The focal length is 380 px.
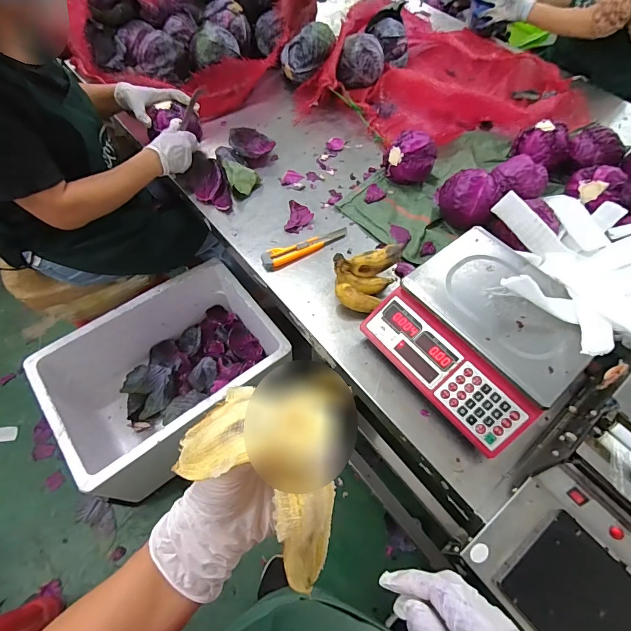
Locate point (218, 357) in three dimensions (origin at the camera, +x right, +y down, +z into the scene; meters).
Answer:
(-0.312, 0.131, 1.209)

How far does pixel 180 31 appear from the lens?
112.0 centimetres

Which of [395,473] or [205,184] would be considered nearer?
[205,184]

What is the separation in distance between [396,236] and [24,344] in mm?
1851

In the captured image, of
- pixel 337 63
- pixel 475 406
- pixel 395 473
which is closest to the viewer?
pixel 475 406

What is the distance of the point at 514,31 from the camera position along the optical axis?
5.123 ft

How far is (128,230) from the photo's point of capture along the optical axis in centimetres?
97.8

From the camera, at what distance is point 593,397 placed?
559 mm

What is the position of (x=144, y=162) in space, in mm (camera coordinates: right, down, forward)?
(-365, -328, 799)

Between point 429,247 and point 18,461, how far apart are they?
1.79 metres

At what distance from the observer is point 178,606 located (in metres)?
0.28

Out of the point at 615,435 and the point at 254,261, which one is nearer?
the point at 615,435

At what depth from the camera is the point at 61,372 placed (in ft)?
3.62

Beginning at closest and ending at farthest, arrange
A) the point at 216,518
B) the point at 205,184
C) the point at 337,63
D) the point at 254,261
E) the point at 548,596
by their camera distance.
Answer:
the point at 216,518, the point at 548,596, the point at 254,261, the point at 205,184, the point at 337,63

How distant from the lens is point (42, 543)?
1.33 metres

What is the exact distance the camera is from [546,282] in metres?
0.65

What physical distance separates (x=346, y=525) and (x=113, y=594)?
116.9cm

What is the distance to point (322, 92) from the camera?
1.04 m

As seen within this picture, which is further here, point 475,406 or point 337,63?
point 337,63

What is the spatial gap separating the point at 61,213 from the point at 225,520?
719mm

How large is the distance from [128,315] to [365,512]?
1.01 m

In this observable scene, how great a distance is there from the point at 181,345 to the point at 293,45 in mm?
999

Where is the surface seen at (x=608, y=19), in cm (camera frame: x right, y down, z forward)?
(82.8, -84.1, 106.0)
